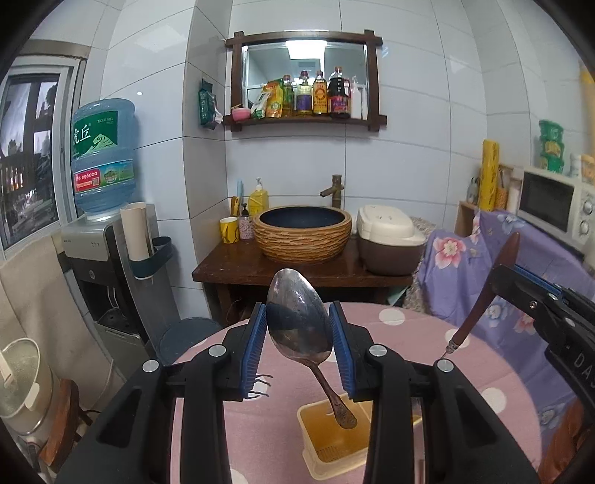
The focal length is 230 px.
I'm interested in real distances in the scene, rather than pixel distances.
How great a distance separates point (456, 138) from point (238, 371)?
4.574 ft

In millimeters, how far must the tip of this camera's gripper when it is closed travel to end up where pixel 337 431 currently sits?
218

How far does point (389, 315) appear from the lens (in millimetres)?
544

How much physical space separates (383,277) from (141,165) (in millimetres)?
981

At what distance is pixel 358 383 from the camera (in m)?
0.062

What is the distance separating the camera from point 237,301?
87.2 centimetres

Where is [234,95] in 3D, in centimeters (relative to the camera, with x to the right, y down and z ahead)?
(-31.5, -75.4, 90.3)

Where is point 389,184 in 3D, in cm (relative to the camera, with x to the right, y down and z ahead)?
(46.3, -33.0, 106.3)

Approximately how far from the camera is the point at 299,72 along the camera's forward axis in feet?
2.853

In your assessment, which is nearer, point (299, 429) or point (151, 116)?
point (299, 429)

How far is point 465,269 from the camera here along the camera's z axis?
26.01 inches

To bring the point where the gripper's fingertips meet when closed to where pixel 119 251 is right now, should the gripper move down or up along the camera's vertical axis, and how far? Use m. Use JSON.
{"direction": "up", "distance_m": 0.030}

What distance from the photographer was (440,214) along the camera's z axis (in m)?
1.099

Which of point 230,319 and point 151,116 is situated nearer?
point 151,116

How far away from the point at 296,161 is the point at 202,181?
461mm

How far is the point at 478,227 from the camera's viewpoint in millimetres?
854

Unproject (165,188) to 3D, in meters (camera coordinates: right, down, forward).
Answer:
(-0.488, -0.227, 0.717)

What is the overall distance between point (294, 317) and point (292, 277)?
0.021 m

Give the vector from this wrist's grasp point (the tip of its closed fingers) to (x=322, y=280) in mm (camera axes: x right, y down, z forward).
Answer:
(79, 67, 614)

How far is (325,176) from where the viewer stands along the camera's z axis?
1068 millimetres

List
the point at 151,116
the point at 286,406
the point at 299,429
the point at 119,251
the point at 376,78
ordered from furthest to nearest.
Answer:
the point at 376,78 > the point at 151,116 > the point at 119,251 > the point at 286,406 > the point at 299,429

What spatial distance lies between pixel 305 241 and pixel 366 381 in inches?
26.66

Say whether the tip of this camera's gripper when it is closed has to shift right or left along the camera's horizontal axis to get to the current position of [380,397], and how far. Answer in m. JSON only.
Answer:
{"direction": "right", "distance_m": 0.024}

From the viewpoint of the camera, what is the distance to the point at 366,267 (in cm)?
76.3

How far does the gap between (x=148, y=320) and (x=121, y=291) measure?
0.595ft

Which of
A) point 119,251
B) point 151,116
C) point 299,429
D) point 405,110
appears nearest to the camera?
point 299,429
